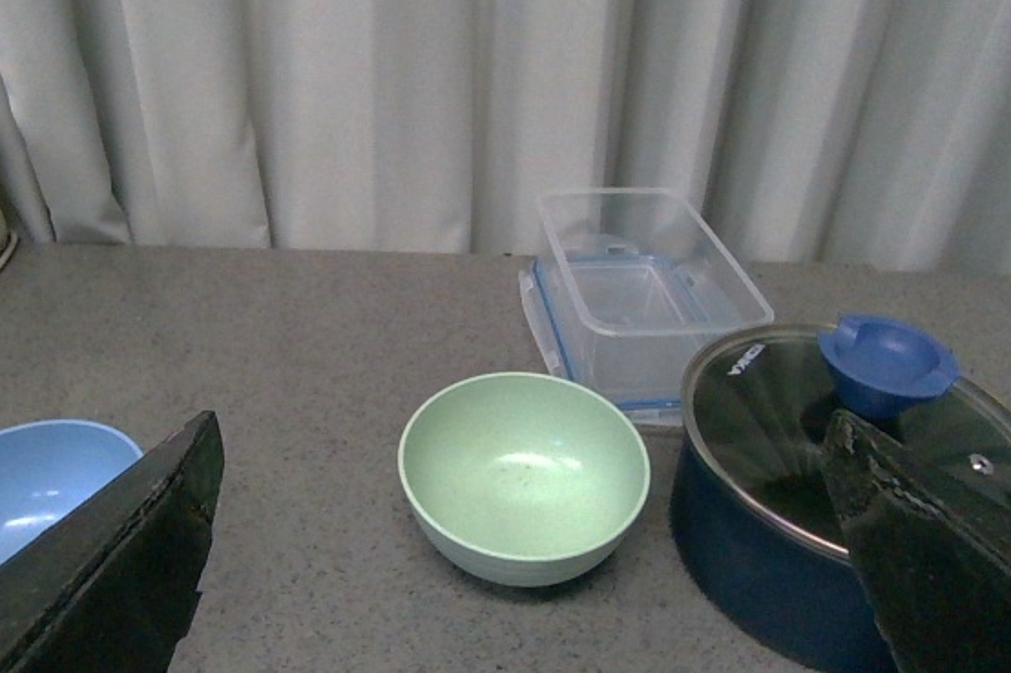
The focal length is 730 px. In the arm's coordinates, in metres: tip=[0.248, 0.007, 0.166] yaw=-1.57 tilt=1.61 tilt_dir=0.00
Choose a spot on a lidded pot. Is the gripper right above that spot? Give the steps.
Lidded pot: pixel (778, 549)
Where the gripper would land: below the picture
Offset right in the picture ≈ 0.135 m
Offset up in the picture ≈ 0.147 m
Picture right, in the arm's axes = (cos(yaw), sin(yaw)) = (cos(-1.57), sin(-1.57)) = (0.001, -1.000)
Picture up, in the arm's axes = (-sin(yaw), cos(yaw)) = (1.000, 0.001)
Move = offset right × picture right + offset up × picture up = 0.135 × (0.001, -1.000) + 0.147 × (1.000, 0.001) = (0.147, -0.135) m
New position = tip + move = (0.248, 0.007) + (0.147, -0.135) = (0.395, -0.128) m
Distance to move = √(0.147² + (-0.135)²) = 0.200 m
Lined up (within 0.02 m)? 0.200 ≥ 0.02, so no
